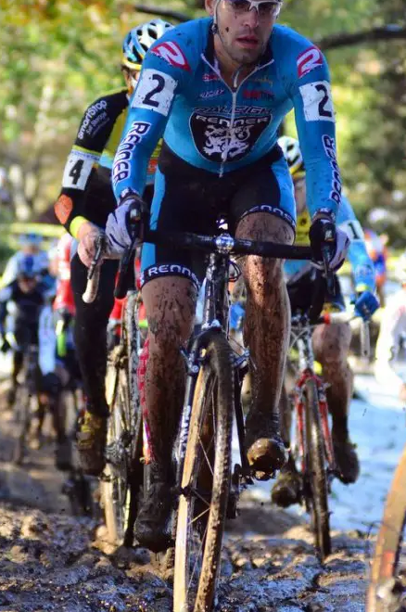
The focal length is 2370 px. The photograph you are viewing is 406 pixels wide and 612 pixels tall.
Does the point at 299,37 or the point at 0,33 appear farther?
the point at 0,33

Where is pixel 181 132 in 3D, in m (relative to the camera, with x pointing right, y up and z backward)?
(-0.09, 0.76, -10.31)

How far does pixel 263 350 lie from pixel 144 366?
981 mm

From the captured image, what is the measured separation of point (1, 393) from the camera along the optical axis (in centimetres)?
3534

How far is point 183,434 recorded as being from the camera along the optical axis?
29.5ft

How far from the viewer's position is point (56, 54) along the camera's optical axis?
4391 cm

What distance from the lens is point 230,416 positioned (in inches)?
330

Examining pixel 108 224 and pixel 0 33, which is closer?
pixel 108 224

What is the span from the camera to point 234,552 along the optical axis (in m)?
13.5

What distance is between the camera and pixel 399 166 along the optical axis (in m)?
61.0

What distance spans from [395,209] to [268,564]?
5002cm

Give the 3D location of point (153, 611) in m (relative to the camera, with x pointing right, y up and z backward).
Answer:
(-0.20, -1.22, -9.47)

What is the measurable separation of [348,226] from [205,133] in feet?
14.8

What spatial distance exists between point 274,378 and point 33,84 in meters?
48.8

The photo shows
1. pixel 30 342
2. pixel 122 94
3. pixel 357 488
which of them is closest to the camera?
pixel 122 94

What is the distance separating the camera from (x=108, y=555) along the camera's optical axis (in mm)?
12432

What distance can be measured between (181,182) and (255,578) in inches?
91.1

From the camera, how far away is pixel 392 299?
59.3 ft

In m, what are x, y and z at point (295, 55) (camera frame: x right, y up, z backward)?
(0.38, 1.04, -9.78)

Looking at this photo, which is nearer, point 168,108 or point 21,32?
point 168,108

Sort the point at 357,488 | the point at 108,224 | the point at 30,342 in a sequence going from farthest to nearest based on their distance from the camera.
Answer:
the point at 30,342 > the point at 357,488 > the point at 108,224

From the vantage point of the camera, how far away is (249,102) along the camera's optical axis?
9892 mm

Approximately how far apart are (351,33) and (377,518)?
18805 millimetres
